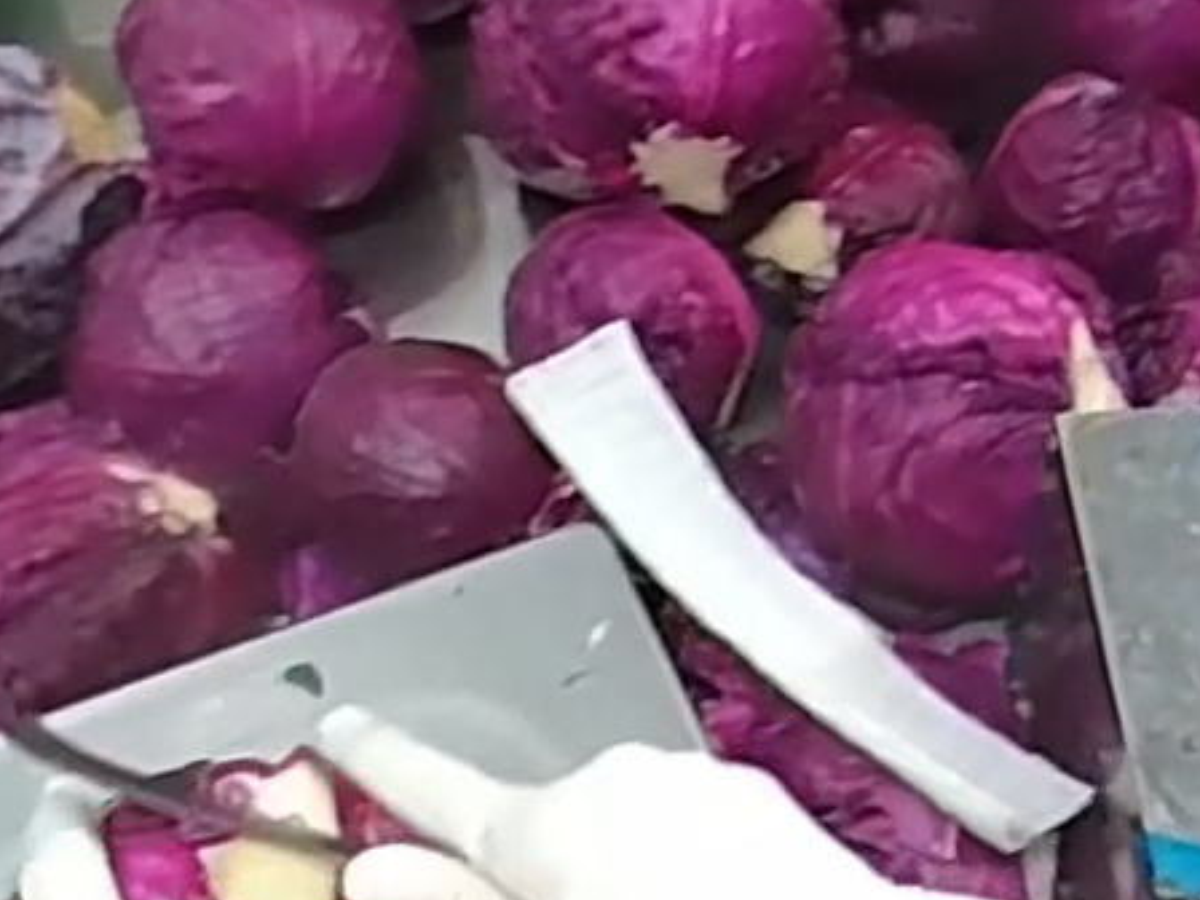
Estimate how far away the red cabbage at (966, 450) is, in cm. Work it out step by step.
Edges: (939, 240), (939, 610)
Physical span ~ 14.4 cm
Apparent span = 610 - 240 = 370 px
Focal length ~ 1710 px
Distance = focal length * physical span / apparent span = 1710 * 14.4 / 370 = 66.6 cm
